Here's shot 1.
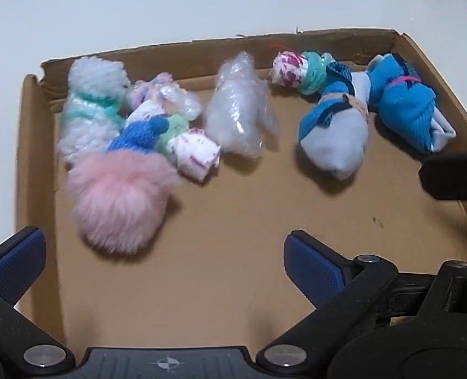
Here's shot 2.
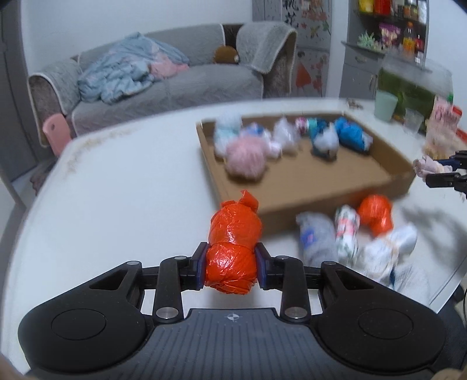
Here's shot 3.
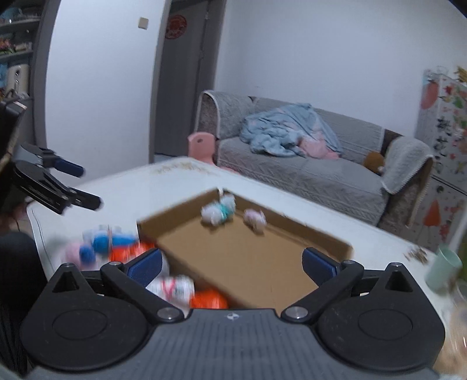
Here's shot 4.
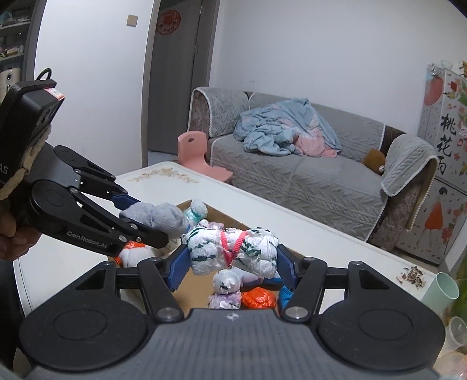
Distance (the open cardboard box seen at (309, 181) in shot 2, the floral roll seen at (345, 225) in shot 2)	4in
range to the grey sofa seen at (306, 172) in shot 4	47in
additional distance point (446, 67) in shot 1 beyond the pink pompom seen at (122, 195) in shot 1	7in
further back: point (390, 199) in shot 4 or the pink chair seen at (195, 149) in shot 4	The pink chair seen at (195, 149) in shot 4
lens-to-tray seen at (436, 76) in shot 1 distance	12in
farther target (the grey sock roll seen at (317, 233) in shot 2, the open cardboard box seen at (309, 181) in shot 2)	The open cardboard box
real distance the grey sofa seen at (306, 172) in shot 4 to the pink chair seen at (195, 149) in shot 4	28in
